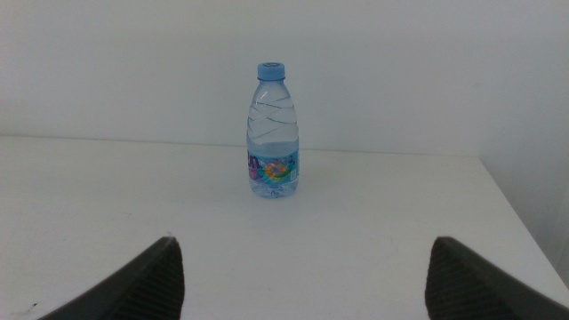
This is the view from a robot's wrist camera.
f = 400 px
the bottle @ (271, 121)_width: 61 millimetres
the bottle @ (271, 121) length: 164 millimetres
